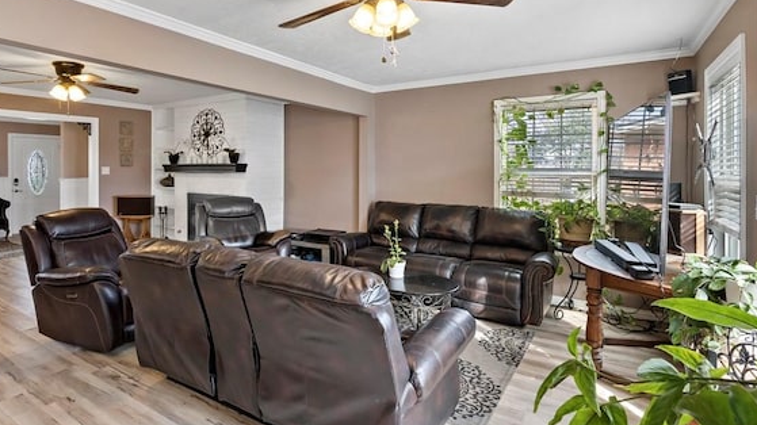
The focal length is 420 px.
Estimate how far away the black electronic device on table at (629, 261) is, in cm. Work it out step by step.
Edges: (599, 239), (652, 278)
Physical span: about 41.2 cm
Apparent span = sqrt((652 - 599)^2 + (278 - 239)^2) = 66 px
Depth = focal length * physical span / apparent span = 420 * 41.2 / 66 = 262.2 cm
